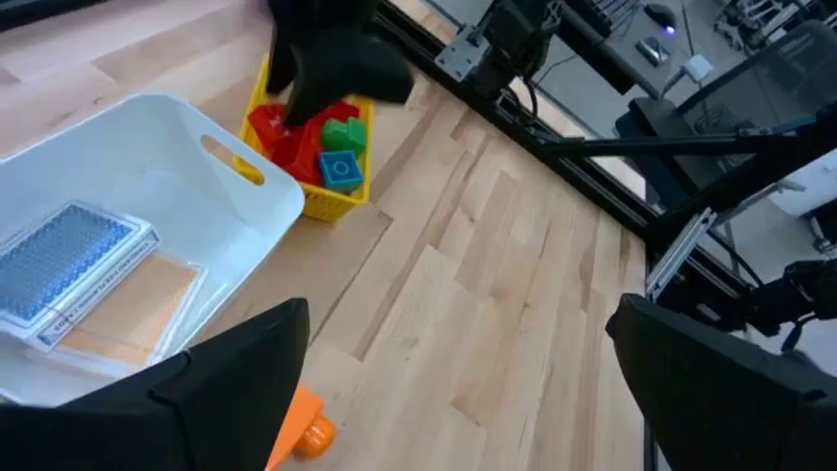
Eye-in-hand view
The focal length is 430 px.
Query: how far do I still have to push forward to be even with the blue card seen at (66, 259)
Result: About 5.4 in.
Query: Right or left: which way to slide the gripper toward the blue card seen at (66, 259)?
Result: Should be left.
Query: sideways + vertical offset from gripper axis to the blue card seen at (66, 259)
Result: Move 8.9 in to the left and 1.7 in down.
